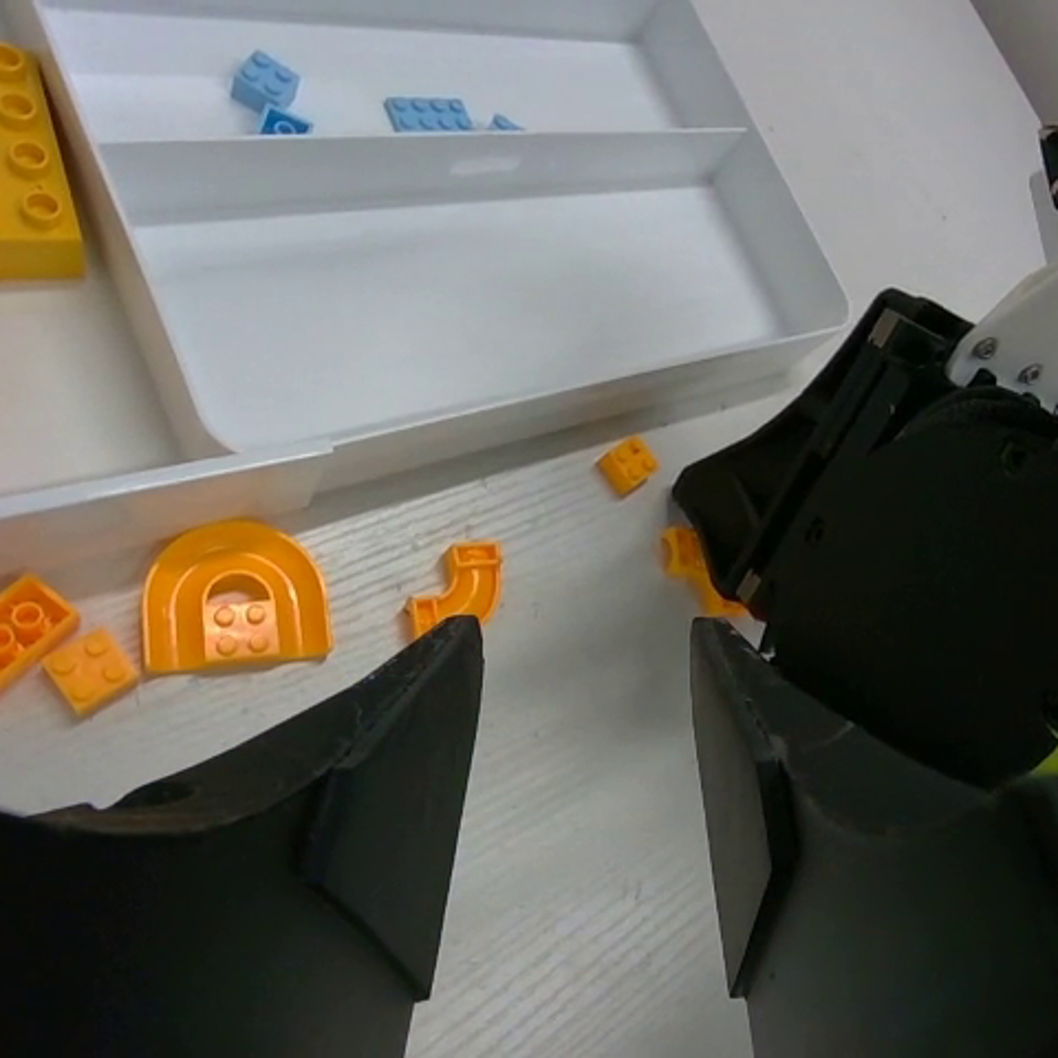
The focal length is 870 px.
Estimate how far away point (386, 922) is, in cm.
9.1
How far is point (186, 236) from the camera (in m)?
0.268
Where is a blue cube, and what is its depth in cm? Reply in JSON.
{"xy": [285, 126], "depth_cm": 28.6}
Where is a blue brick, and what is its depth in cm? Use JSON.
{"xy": [265, 82], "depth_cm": 28.8}
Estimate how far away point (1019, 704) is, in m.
0.117
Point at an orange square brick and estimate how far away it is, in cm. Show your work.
Location: (89, 671)
Edges: (72, 642), (110, 699)
Size in the image = sqrt((110 - 72)^2 + (699 - 642)^2) = 69 px
Physical size: about 1.7 cm
Distance = focal length * physical size / size in the image = 870 * 1.7 / 69 = 21.4 cm
